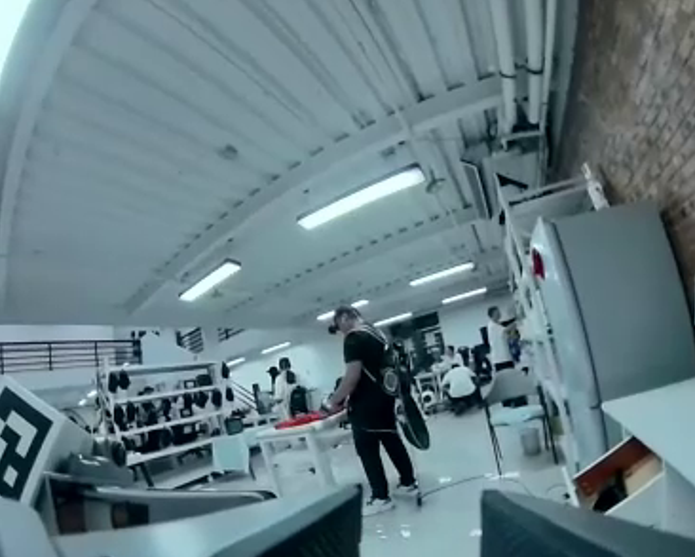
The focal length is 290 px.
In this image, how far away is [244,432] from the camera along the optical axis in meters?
3.72

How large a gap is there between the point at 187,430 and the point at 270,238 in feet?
10.69

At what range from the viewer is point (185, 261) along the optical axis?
3.48m

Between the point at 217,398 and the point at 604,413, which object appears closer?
the point at 604,413

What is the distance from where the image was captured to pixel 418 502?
1.64 metres

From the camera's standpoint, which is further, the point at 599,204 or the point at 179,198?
the point at 179,198

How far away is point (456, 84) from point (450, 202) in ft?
5.79

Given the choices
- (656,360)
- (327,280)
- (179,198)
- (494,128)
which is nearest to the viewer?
(656,360)

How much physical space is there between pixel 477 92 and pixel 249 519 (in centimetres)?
257.1

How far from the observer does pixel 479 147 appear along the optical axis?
2461 mm

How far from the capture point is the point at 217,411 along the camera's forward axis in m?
4.17

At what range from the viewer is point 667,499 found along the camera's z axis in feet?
0.89

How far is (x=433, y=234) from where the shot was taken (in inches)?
155.95

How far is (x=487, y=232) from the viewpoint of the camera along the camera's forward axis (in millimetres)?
3906

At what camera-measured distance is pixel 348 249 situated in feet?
14.48

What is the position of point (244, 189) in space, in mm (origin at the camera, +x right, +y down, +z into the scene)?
(-1004, -867, 2866)

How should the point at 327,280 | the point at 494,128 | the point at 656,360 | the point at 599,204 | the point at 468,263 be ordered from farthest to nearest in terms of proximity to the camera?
the point at 327,280, the point at 468,263, the point at 494,128, the point at 599,204, the point at 656,360

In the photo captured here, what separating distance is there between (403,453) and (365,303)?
2.85m

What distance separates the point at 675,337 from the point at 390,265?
379.8cm

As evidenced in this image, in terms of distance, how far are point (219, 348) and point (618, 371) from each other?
4938 mm

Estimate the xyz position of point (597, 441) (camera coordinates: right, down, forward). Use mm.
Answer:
(995, 633, 742)

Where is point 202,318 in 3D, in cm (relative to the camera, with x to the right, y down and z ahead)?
(-231.8, 54.9, 453.6)

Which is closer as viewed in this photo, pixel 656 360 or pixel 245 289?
pixel 656 360
